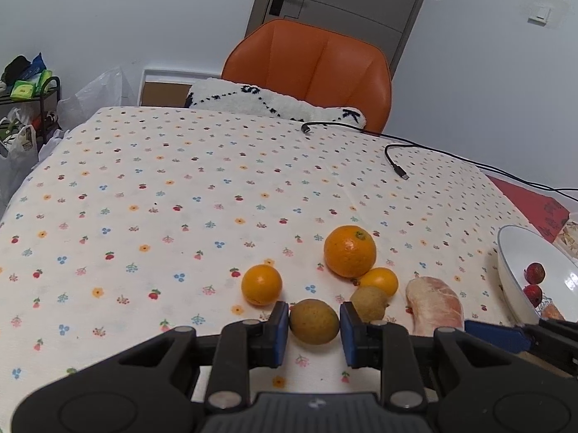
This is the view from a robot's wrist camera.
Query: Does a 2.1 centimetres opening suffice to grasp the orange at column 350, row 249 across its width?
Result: No.
